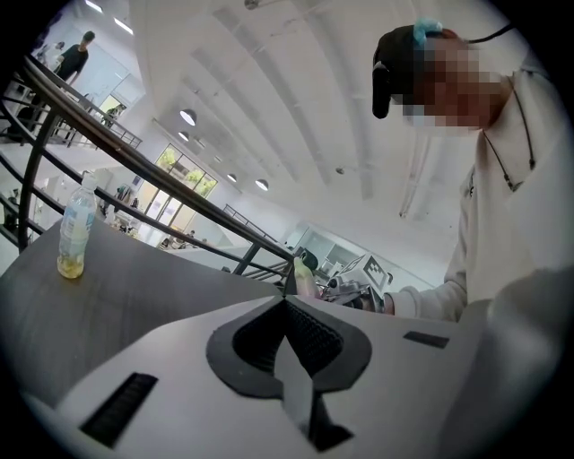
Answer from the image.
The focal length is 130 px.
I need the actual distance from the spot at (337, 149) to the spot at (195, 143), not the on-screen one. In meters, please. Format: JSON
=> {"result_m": 6.42}
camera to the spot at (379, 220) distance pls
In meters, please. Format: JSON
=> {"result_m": 3.35}
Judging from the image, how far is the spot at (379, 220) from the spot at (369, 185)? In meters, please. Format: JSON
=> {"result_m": 1.05}
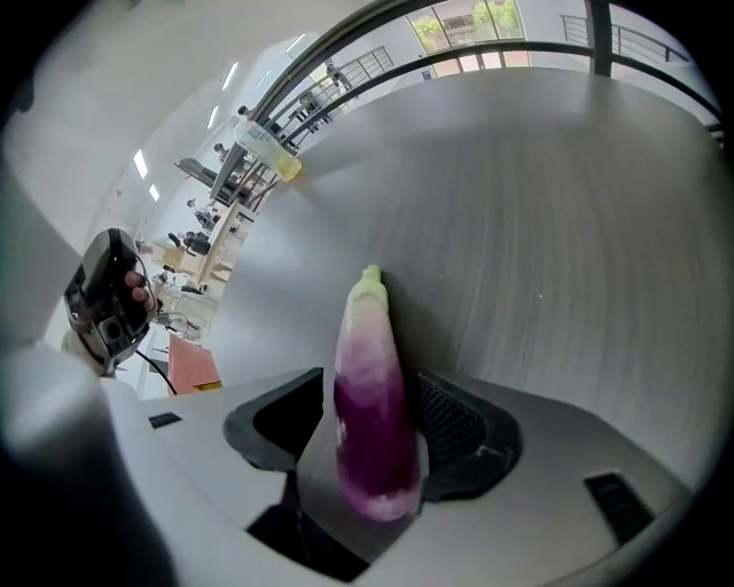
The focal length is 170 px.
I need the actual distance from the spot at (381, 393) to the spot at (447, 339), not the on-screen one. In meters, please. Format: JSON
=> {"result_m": 0.05}
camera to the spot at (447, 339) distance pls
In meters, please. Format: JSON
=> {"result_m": 0.10}
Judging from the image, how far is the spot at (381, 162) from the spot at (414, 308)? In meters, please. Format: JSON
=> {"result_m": 0.21}
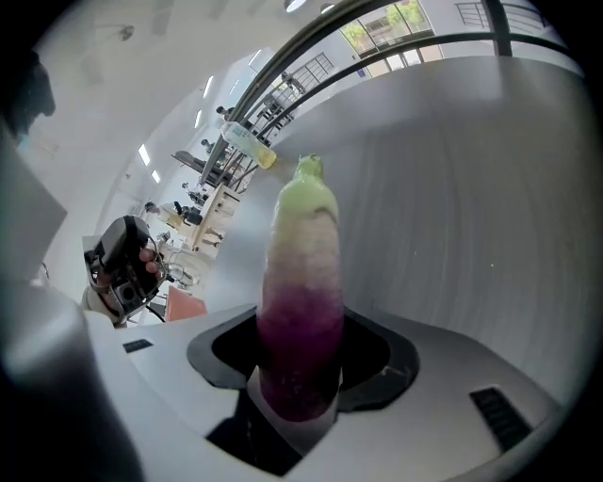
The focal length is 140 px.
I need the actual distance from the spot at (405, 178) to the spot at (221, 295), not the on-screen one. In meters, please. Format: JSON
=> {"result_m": 0.43}
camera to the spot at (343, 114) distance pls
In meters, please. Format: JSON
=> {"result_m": 0.28}
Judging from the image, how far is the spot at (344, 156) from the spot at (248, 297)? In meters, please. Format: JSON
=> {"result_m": 0.30}
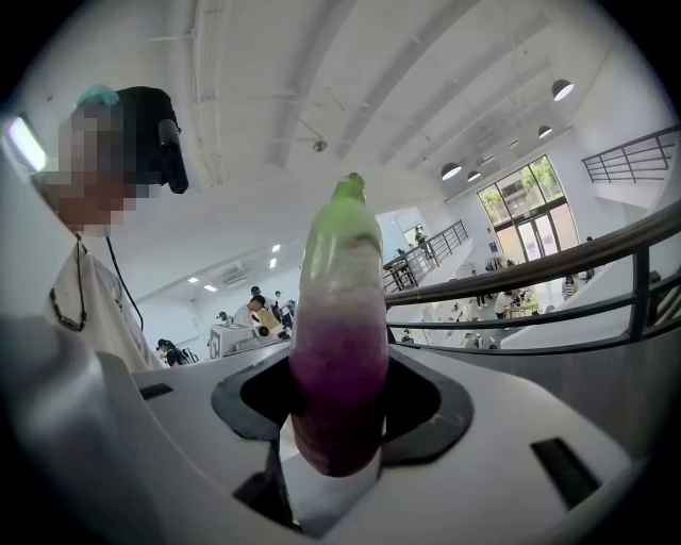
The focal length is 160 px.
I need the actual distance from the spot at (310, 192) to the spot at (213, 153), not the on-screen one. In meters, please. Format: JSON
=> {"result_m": 1.80}
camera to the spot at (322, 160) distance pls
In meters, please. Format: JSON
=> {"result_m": 3.15}
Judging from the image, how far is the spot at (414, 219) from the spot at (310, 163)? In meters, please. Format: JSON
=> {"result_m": 4.18}
